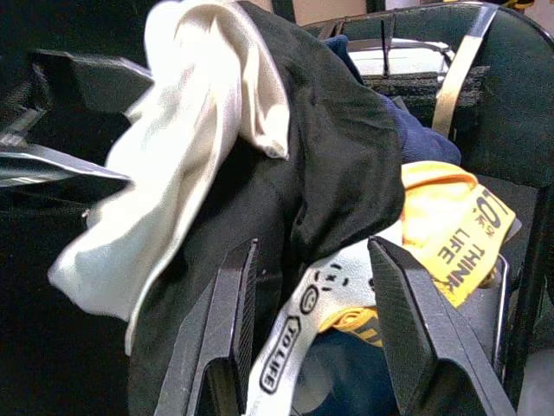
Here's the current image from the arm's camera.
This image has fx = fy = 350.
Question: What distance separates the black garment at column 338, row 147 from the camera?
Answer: about 182 millimetres

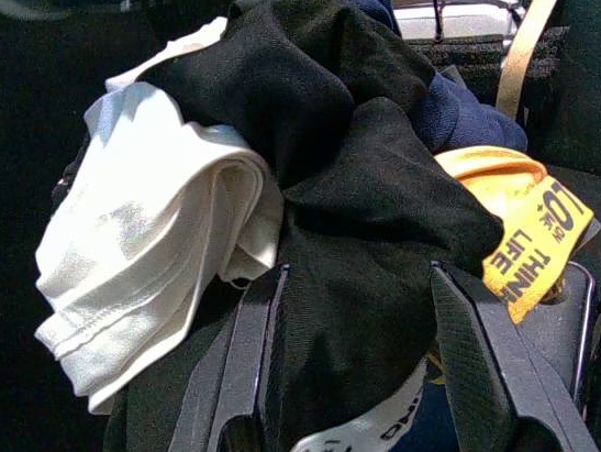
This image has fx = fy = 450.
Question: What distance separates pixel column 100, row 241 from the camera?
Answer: about 140 millimetres

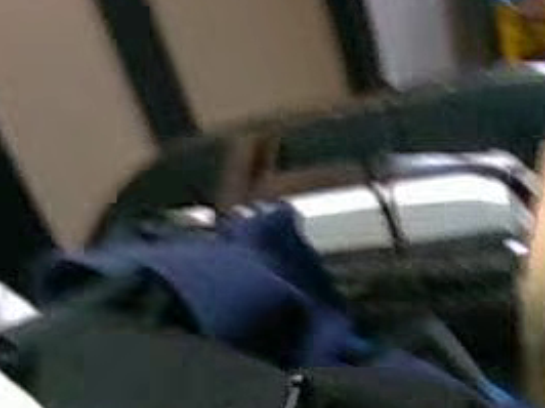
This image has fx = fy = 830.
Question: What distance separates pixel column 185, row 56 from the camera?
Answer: about 938 millimetres

